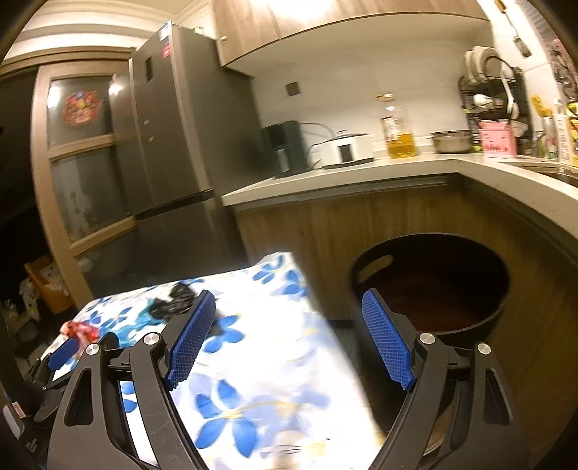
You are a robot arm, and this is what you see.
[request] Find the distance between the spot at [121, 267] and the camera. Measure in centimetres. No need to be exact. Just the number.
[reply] 115
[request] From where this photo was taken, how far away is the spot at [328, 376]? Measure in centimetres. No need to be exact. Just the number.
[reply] 21
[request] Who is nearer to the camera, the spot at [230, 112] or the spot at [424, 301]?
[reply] spot at [424, 301]
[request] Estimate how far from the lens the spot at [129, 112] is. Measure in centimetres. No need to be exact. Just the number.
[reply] 87
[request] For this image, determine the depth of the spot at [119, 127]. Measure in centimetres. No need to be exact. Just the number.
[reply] 95
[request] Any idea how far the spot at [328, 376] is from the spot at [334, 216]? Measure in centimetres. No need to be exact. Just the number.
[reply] 69
